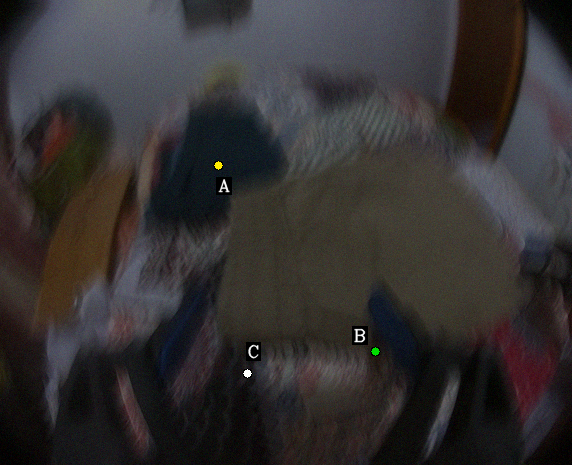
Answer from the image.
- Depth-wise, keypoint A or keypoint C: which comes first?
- Keypoint C.
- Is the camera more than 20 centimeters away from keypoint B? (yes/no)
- No.
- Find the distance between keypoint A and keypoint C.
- 35 centimeters.
